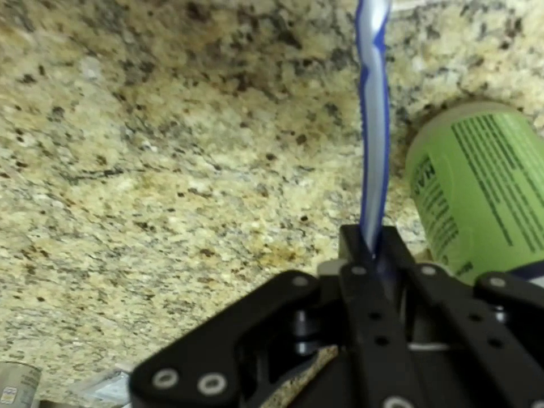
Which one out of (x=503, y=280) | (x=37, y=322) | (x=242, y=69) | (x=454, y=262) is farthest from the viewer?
(x=37, y=322)

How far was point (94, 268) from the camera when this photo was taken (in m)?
0.316

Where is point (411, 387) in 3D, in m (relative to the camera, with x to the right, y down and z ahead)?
(0.025, 0.032, 0.072)

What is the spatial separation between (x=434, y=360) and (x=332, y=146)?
0.153 meters

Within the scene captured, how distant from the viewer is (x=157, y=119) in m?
0.216

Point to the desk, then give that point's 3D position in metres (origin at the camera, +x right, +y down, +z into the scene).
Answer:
(160,130), at (-0.058, -0.038, 0.220)

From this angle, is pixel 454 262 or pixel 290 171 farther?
pixel 290 171

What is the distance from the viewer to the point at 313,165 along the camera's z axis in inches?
9.37

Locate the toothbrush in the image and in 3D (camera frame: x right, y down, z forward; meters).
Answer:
(375,125), at (0.034, -0.026, 0.135)

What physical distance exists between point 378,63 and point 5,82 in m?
0.173

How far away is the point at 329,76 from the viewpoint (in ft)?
0.645

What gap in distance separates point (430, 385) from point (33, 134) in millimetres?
221

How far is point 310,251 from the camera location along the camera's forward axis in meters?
0.299

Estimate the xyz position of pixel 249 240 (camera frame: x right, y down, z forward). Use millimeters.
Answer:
(-15, 25, 290)

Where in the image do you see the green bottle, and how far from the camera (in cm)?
[511,192], 16.4 cm

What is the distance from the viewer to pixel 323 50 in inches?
7.37

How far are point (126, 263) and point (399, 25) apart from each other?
0.240 m

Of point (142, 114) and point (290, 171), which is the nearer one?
point (142, 114)

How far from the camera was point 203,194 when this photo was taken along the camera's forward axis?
0.840ft

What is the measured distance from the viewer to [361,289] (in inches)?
4.46
